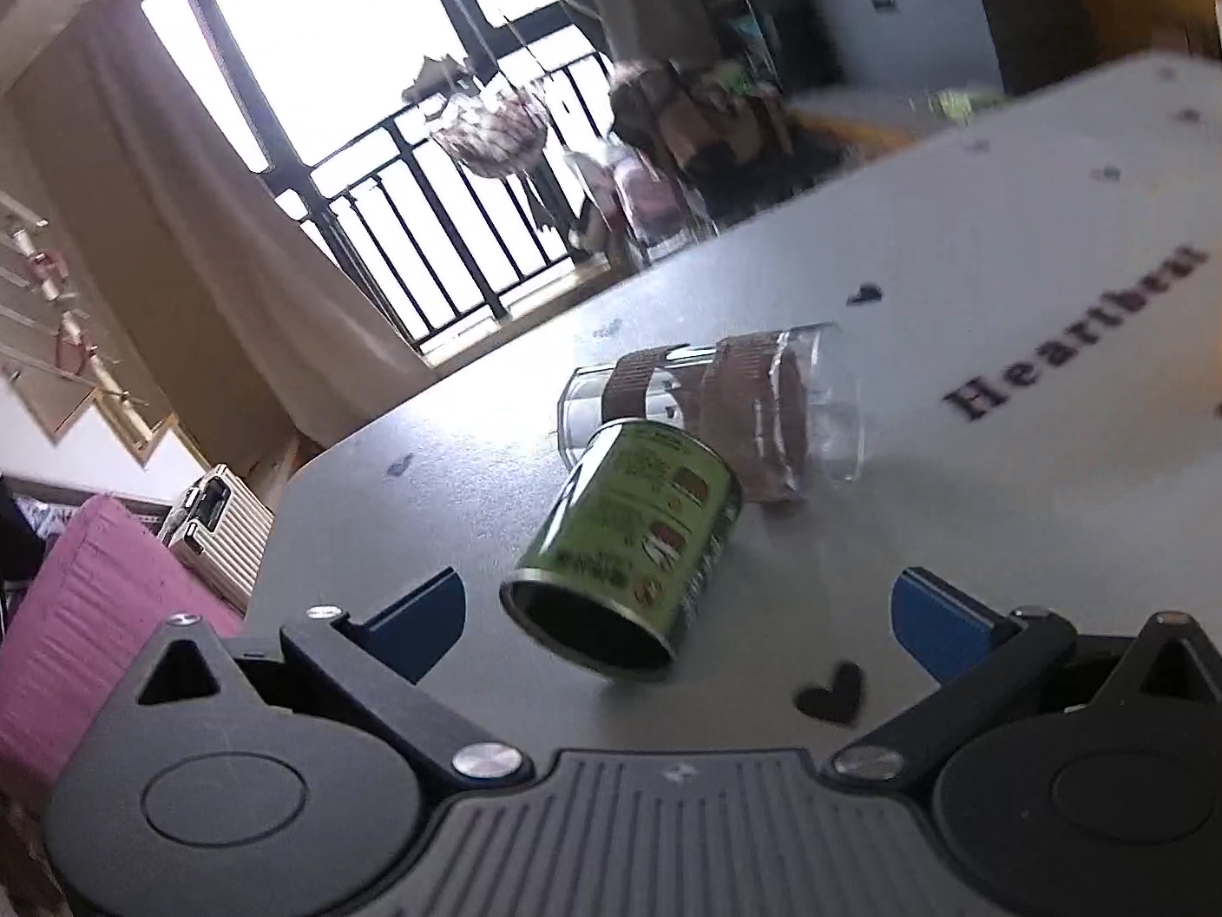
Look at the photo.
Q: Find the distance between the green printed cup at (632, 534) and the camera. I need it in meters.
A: About 0.232 m.
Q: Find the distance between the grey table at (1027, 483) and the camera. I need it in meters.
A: About 0.252 m.
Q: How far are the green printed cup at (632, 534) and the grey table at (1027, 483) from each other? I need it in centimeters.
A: About 16.9 cm.
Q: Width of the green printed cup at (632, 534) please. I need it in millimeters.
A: About 66 mm.
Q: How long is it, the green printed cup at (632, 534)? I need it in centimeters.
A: About 10.5 cm.
